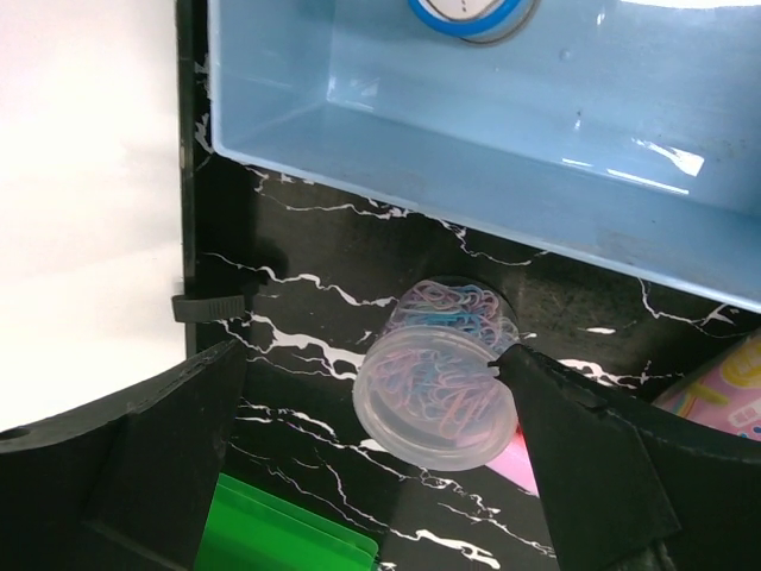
Tell me if the light blue bin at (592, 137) is further right than the fingers.
1) Yes
2) No
=> 1
Straight-line distance, gripper fingertips to the green folder?
1) 52.4 centimeters
2) 24.8 centimeters
=> 2
Tell me whether the jaws would still fall short of the light blue bin once pushed 3 centimeters along their axis.
1) Yes
2) No
=> 1
